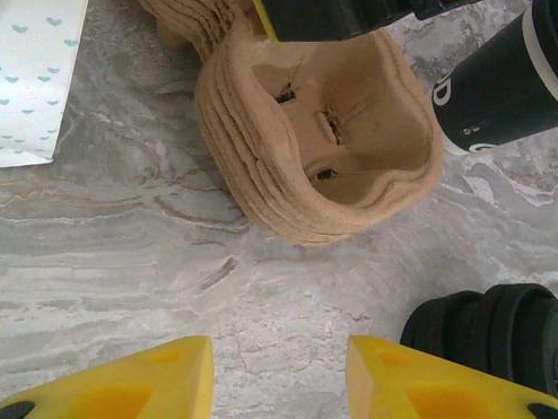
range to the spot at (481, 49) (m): 0.305
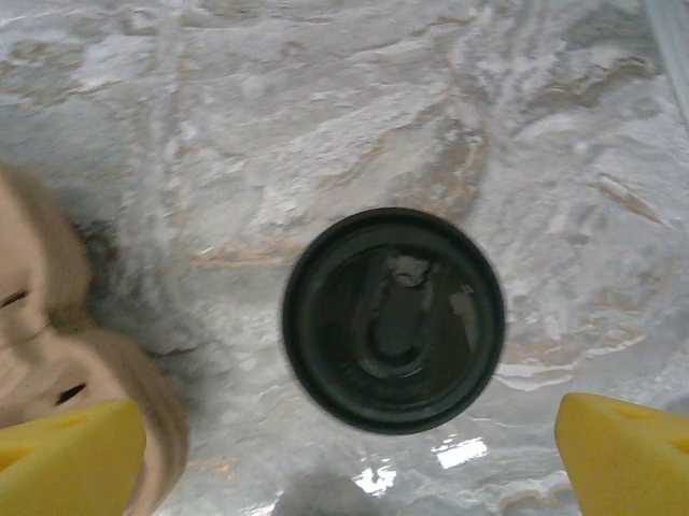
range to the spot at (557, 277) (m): 0.275
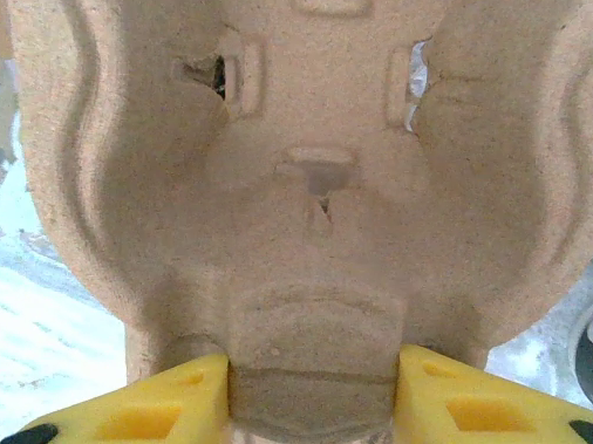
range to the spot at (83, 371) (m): 0.256
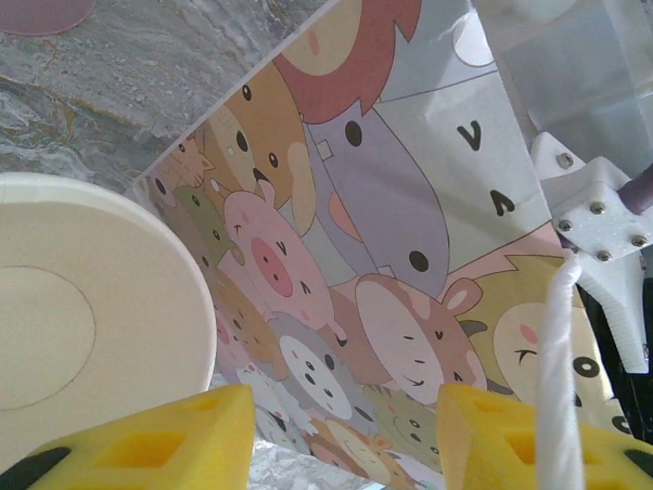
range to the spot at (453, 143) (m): 0.102
